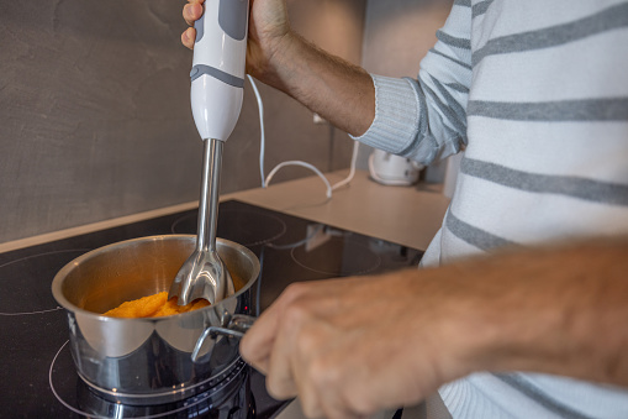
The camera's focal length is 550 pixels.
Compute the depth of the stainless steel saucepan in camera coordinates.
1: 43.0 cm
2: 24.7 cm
1

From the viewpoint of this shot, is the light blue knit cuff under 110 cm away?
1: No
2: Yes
2

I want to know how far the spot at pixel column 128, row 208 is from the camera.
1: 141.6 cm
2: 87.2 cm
2

